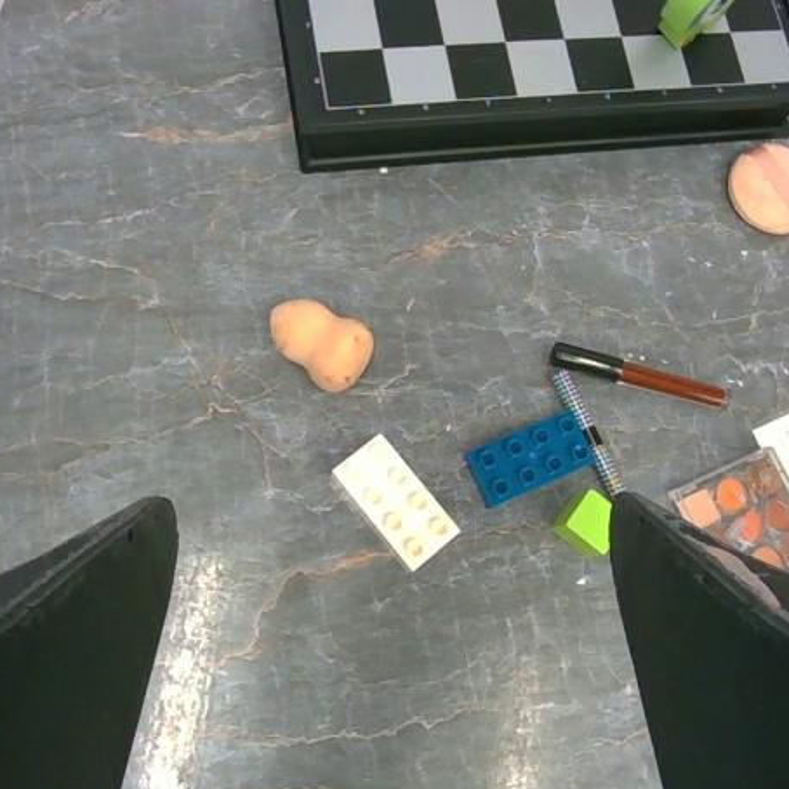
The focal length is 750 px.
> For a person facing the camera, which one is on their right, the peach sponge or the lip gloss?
the peach sponge
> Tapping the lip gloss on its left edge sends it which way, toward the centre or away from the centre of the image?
away from the centre
